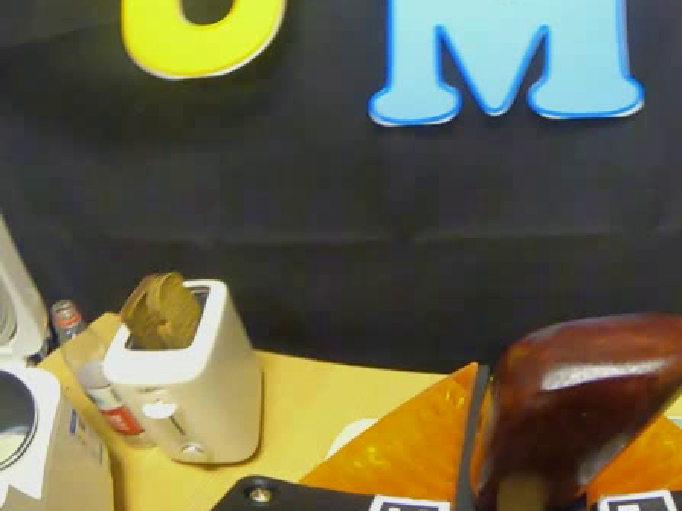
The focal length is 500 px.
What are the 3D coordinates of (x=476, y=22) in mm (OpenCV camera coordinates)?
(149, -316, 511)

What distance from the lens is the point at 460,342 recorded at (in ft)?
2.317

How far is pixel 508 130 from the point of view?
556 mm

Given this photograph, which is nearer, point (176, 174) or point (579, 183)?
point (579, 183)

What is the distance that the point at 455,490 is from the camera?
8.8 cm

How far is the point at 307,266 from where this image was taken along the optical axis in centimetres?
71.9

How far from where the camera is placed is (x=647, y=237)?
0.554 metres

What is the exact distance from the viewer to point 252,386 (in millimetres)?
600

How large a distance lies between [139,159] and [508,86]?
568 millimetres

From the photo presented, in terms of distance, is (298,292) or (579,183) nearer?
(579,183)

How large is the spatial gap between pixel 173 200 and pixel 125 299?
0.868 ft

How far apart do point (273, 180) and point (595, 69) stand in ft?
1.499

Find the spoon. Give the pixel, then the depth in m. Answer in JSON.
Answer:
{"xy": [589, 395], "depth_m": 0.057}

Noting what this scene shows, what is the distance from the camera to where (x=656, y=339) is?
0.186ft

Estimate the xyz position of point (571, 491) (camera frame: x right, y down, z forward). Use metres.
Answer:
(0.034, 0.050, 0.071)

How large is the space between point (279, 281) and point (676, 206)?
0.575 metres

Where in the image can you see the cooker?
(16,466)

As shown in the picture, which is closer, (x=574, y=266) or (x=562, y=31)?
(x=562, y=31)

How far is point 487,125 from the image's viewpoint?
1.842 feet
